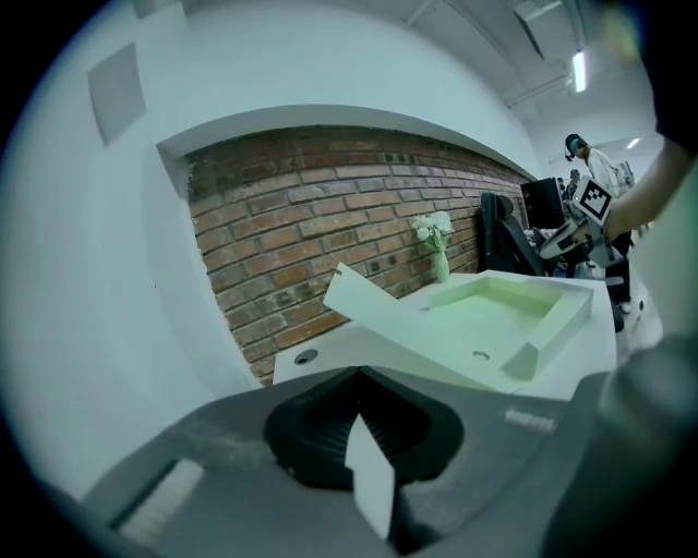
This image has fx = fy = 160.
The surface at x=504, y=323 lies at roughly 27.8 cm from the camera.
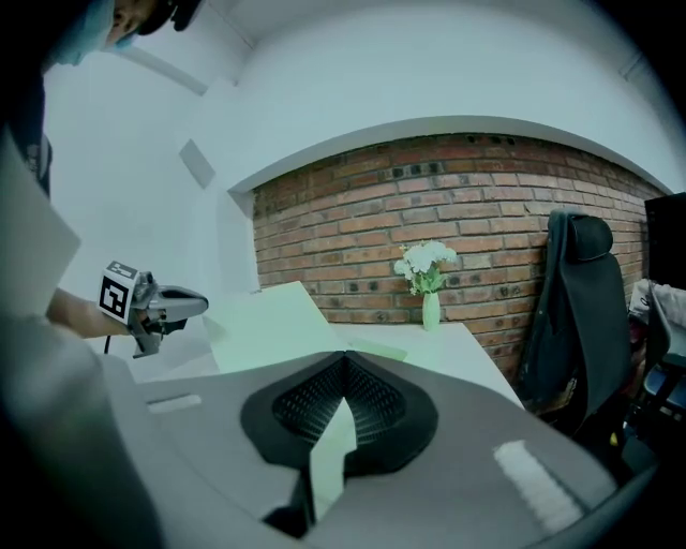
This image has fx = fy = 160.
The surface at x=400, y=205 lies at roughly 54.0 cm from the camera.
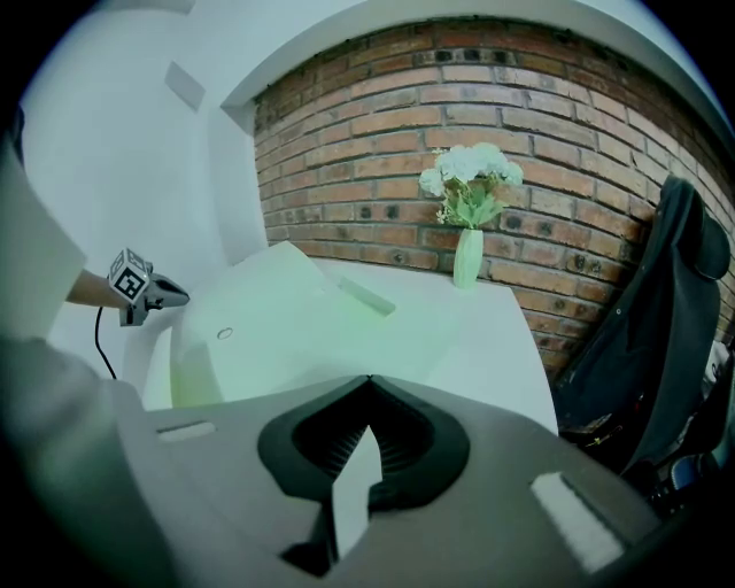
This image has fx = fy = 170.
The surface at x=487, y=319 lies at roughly 25.4 cm from the camera.
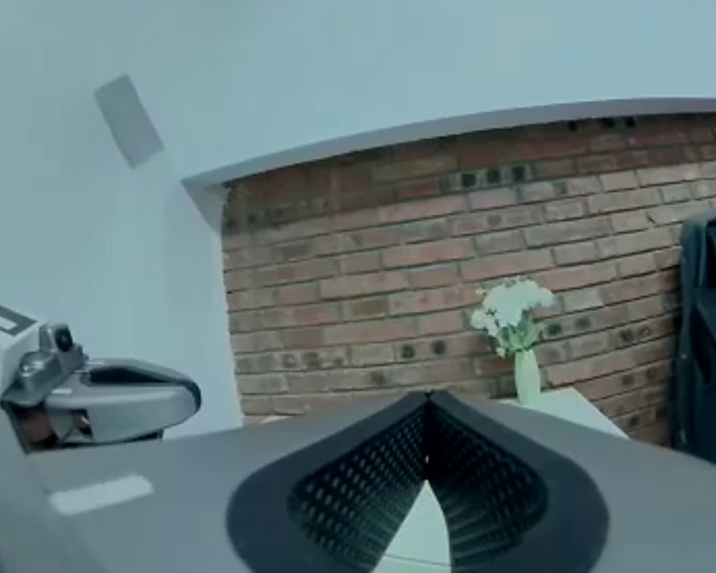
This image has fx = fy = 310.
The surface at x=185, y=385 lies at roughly 21.4 cm from the camera.
